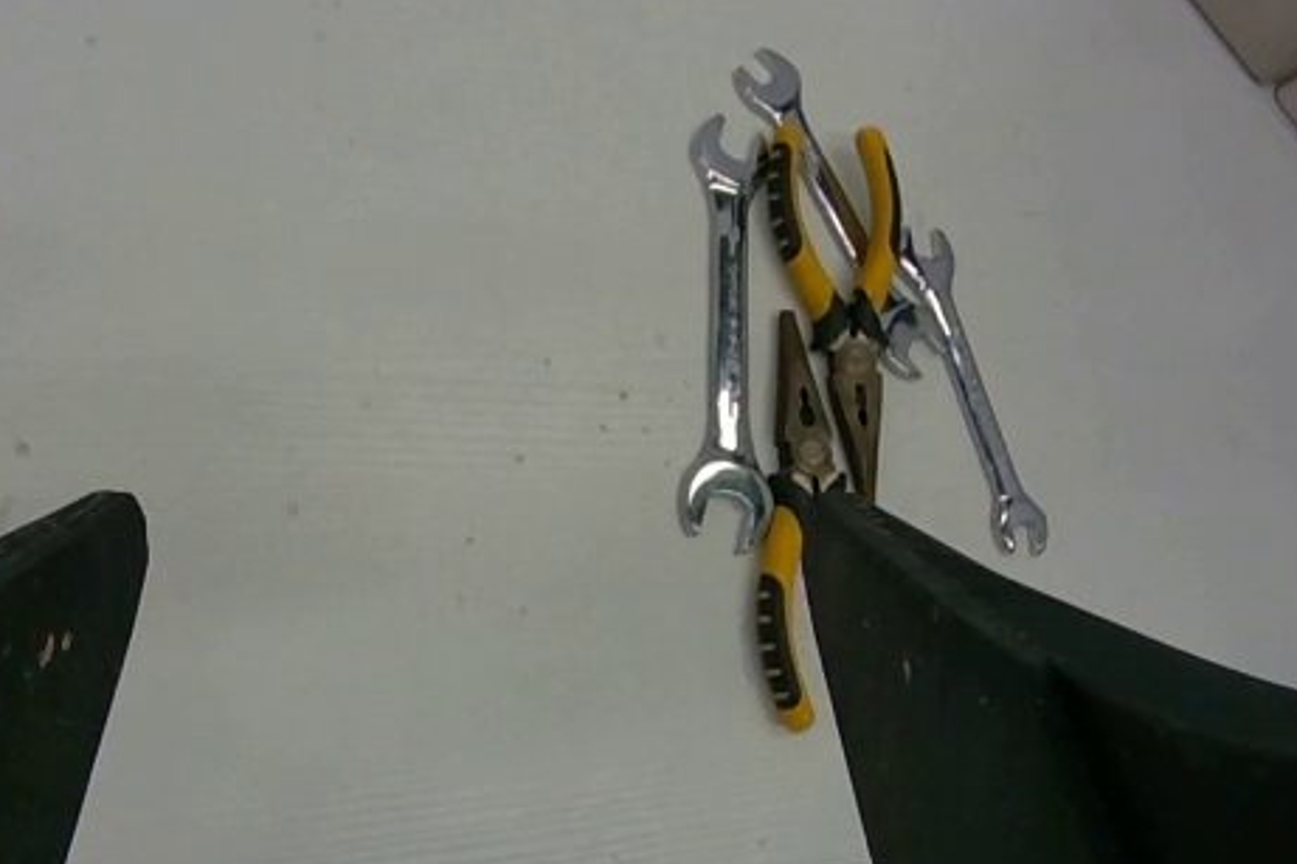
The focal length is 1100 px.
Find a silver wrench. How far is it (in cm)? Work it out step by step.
Pixel: (929, 268)
Edges: (922, 253), (1024, 542)
Apparent span = √((1024 - 922)² + (542 - 253)²) = 306 px
True span ≈ 13.2 cm
Distance = focal length · true span / apparent span = 1100 · 13.2 / 306 = 47.5 cm
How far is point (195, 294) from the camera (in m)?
0.393
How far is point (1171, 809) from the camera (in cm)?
6.7
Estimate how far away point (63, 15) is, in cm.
40.1
